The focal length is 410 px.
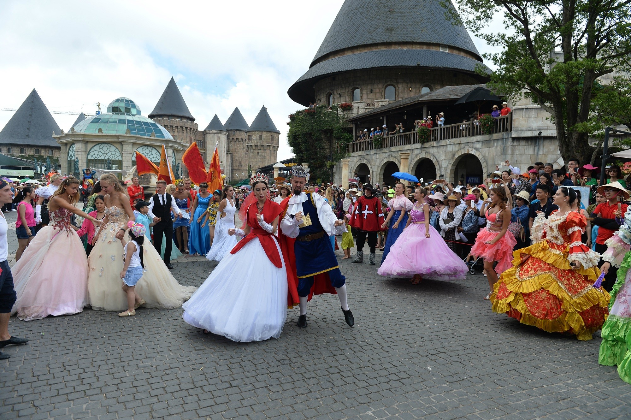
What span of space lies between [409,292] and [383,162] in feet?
80.0

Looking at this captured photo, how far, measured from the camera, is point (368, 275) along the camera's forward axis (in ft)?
28.9

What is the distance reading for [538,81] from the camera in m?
12.6

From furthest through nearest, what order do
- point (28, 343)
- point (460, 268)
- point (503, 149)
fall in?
1. point (503, 149)
2. point (460, 268)
3. point (28, 343)

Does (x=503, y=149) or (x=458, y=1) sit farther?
(x=503, y=149)

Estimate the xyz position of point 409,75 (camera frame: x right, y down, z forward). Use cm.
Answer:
(867, -1243, 3819)

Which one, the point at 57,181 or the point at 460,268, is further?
the point at 57,181

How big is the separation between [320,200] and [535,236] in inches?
114

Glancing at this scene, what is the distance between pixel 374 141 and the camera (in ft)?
103

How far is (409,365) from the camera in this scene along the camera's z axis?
4172 millimetres

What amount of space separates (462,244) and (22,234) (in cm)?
967

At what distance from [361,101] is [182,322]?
3602cm

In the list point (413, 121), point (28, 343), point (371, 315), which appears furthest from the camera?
point (413, 121)

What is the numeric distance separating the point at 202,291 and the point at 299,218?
1445mm

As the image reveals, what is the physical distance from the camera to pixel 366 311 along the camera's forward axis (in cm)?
612

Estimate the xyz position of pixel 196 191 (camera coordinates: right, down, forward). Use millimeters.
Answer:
(-3490, -545, 12070)

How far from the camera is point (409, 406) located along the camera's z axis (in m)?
3.38

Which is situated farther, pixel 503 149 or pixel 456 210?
pixel 503 149

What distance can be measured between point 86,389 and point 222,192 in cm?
739

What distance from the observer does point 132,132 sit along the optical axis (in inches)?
1800

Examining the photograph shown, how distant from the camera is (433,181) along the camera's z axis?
1563 centimetres

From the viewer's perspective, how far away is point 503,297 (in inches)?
211

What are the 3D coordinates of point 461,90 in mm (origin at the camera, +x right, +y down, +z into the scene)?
(9714, -7978, 27484)
